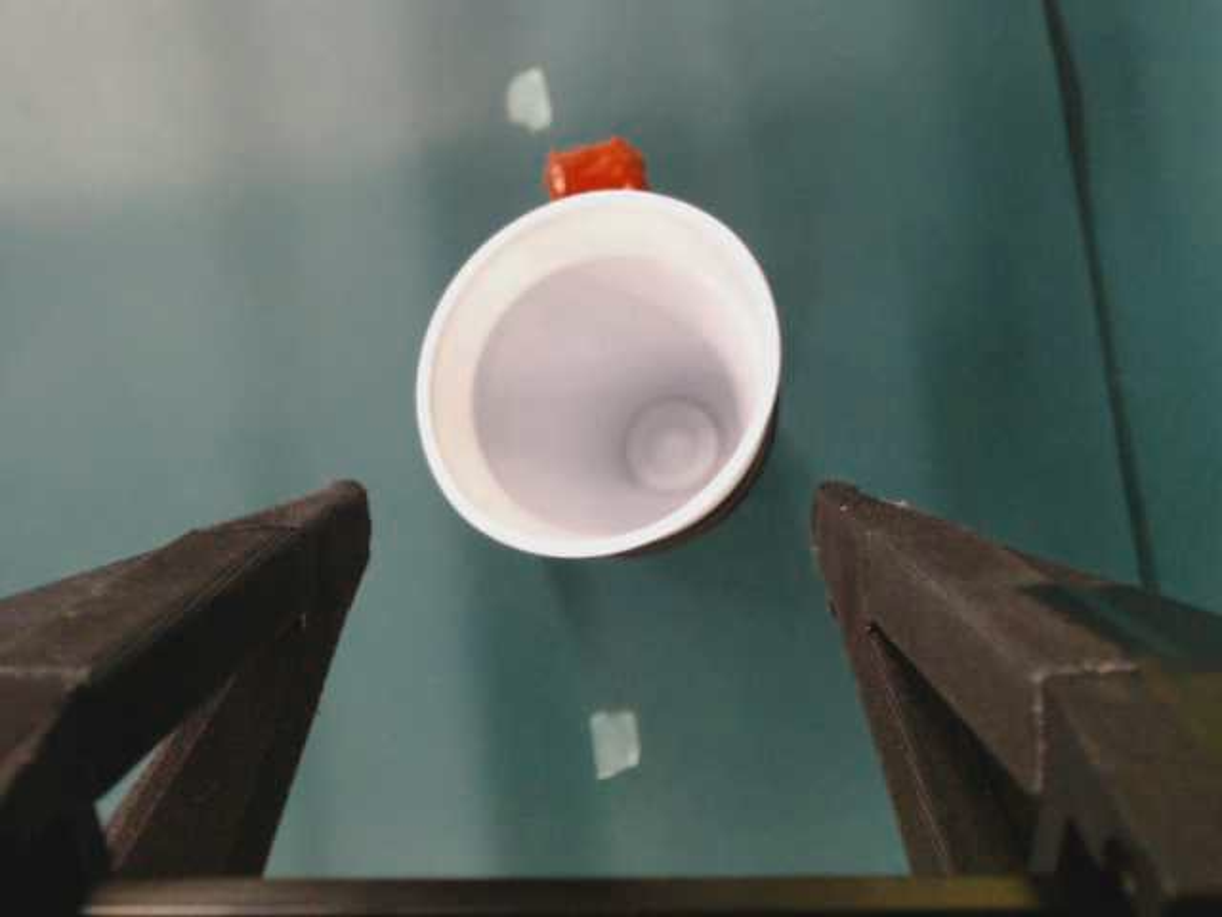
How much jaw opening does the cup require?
about 7.4 cm
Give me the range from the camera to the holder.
about 26.8 cm
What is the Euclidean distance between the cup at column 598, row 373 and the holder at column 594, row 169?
about 5.2 cm
